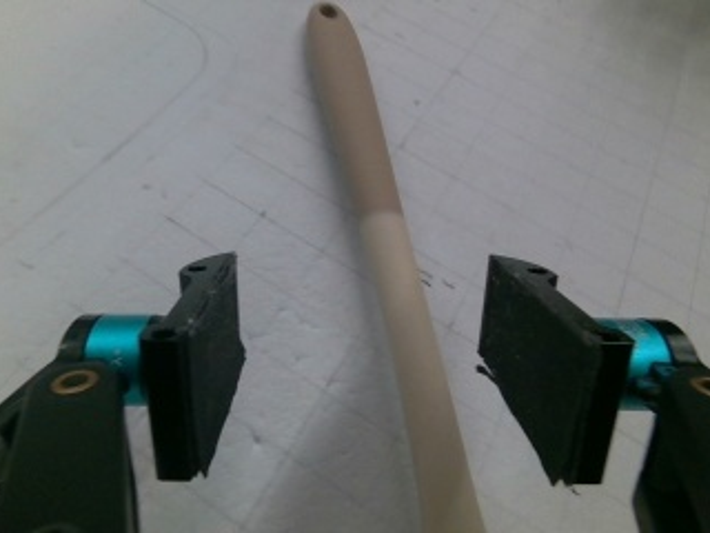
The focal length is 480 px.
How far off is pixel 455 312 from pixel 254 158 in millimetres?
89

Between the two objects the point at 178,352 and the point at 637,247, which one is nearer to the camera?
the point at 178,352

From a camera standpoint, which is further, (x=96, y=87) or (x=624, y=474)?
(x=96, y=87)

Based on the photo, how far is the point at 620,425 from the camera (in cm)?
14.6

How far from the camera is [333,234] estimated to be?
16.5 cm

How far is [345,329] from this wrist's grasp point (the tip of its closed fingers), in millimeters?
37

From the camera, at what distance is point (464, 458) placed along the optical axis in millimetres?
133

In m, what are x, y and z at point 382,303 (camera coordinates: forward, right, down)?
(0.154, 0.008, 0.012)

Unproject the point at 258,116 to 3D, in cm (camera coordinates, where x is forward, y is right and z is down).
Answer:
(18.5, -3.8, -5.8)

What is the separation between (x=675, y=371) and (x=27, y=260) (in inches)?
6.25

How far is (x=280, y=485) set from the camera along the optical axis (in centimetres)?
12.3

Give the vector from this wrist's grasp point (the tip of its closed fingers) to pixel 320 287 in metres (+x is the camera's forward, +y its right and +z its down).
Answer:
(0.040, -0.011, -0.001)

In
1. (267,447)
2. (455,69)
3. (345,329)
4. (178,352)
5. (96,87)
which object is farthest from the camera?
(455,69)

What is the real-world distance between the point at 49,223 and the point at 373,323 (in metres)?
0.107

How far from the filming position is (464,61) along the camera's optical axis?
22.9cm

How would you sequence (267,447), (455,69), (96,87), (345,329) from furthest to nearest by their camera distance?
1. (455,69)
2. (96,87)
3. (345,329)
4. (267,447)

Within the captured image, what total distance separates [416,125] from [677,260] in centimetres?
11.3

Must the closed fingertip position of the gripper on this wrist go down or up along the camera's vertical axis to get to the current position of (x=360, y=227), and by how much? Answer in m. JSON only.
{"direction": "up", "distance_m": 0.021}

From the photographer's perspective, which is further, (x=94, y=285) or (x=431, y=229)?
(x=431, y=229)

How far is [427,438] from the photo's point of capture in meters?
0.133

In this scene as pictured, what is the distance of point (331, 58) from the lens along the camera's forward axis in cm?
19.6

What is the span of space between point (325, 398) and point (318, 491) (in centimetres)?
2.4

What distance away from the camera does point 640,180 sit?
0.213 m

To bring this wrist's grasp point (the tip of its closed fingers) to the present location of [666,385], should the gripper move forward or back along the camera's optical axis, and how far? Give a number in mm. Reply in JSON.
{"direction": "back", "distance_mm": 44}

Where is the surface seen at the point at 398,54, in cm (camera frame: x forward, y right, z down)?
(22.2, 1.9, -9.7)

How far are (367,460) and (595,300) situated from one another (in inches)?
3.97

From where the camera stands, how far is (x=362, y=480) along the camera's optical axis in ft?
0.421
